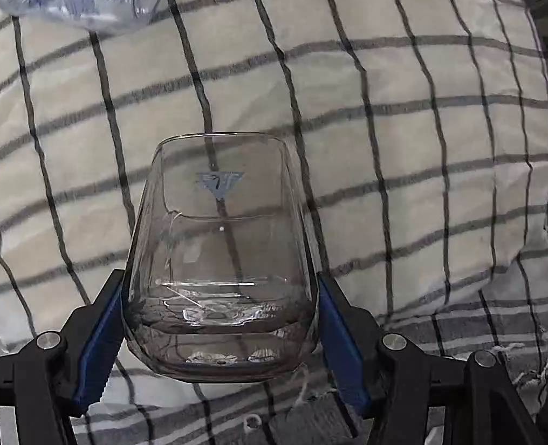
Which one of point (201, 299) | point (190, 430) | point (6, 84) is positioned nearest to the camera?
point (201, 299)

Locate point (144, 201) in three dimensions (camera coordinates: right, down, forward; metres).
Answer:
(-0.048, -0.007, 0.117)

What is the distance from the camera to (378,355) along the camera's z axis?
7.9 cm

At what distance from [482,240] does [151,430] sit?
0.332 m

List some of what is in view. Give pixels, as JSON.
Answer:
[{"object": "clear glass", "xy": [221, 257]}]

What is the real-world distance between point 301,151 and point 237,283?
136mm

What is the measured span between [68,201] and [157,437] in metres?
0.214

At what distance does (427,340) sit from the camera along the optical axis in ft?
0.826

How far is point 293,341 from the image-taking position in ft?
0.323

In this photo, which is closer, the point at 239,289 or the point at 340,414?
the point at 239,289

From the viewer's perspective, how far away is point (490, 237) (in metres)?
0.256

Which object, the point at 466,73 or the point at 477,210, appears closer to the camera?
the point at 466,73

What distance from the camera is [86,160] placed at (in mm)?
195

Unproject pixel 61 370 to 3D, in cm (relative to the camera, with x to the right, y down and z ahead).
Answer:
(-4.9, 3.7, 6.2)

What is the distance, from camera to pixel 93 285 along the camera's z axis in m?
0.214

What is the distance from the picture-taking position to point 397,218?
23.6cm

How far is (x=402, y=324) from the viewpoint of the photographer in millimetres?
259

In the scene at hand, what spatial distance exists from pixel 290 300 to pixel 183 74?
0.539 feet
